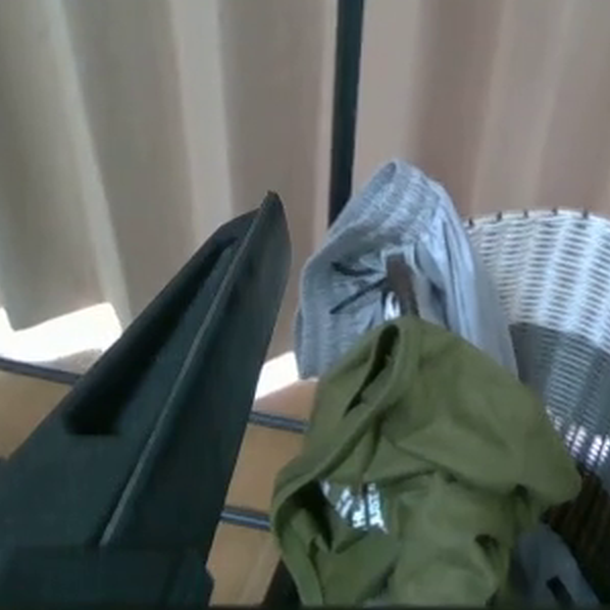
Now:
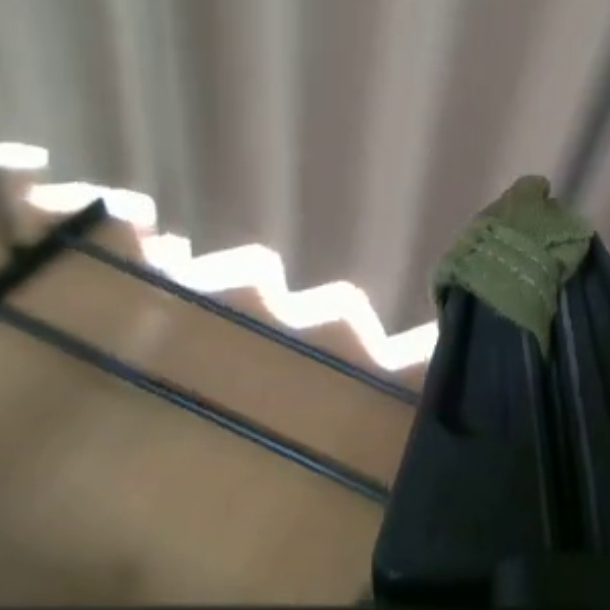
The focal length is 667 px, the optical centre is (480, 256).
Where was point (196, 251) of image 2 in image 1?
[22, 322]
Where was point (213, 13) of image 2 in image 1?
out of view
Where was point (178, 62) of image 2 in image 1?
out of view
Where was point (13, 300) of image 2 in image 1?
out of view
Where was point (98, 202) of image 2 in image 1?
out of view
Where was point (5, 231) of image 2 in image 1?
out of view
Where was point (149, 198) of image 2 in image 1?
out of view
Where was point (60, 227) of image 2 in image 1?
out of view
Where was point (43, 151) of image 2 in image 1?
out of view
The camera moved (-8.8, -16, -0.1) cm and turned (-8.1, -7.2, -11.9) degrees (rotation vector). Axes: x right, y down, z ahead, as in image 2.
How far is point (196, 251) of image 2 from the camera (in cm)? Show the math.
Same point in image 1: (22, 322)
Lens distortion: small
Corrected for the turn = (22, 322) rotated by (8.1, 7.2, 11.9) degrees = (140, 146)
Shift in y = 146 - 251 = -105 px
Pixels from centre = 146 - 256 = -110 px
Depth = (focal length * move down - pixels from centre * move ahead) / shift = (667 * (-16) - (-110) * (-0.1)) / (-105) = (-10672 - 11) / (-105) = -10683 / (-105) = 101.7 cm
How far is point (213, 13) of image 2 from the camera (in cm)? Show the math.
Same point in image 1: out of view, so can't triangulate
Estimated depth ~ 75.4 cm
